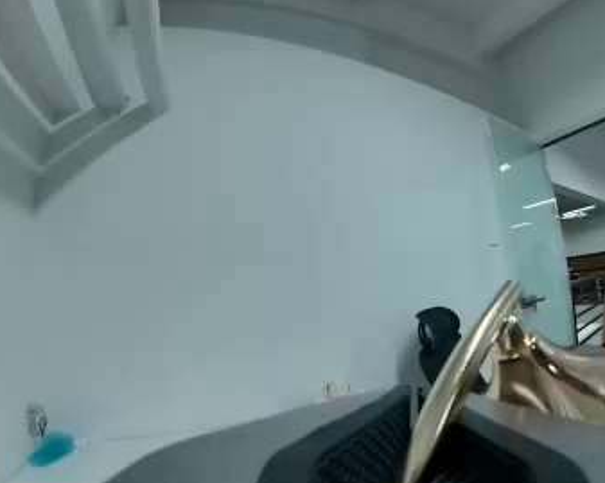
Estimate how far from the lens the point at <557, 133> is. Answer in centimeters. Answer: approx. 149.0 cm
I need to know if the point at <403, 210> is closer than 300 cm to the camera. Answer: yes
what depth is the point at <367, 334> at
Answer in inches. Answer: approx. 44.4 in
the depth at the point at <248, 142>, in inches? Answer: approx. 46.1 in
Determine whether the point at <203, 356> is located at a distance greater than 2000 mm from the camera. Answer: no
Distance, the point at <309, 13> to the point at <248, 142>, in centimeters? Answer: approx. 112.7 cm
